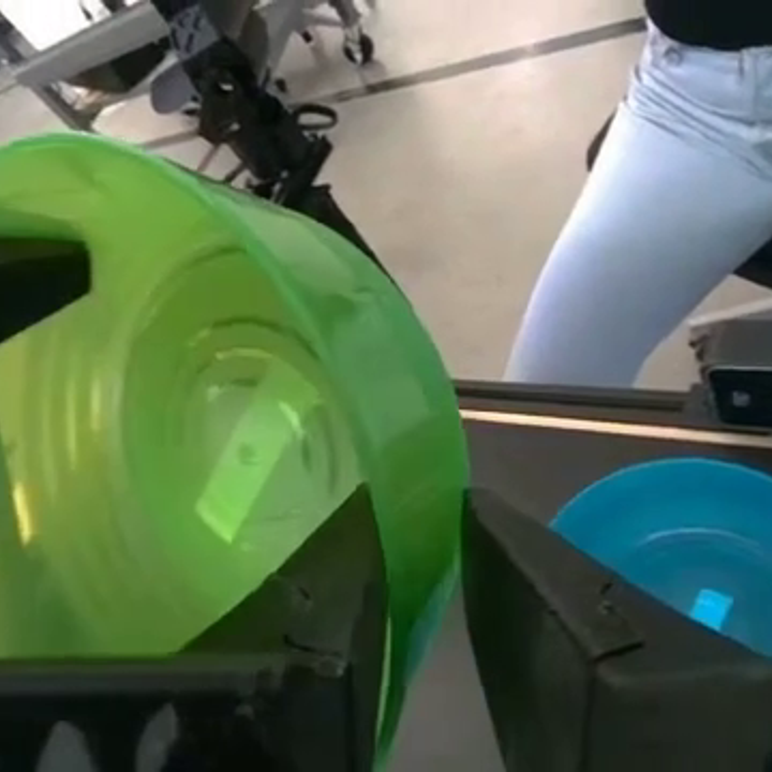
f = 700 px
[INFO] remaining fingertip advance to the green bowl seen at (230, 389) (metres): 0.05
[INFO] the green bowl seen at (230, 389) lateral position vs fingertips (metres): 0.04 to the left
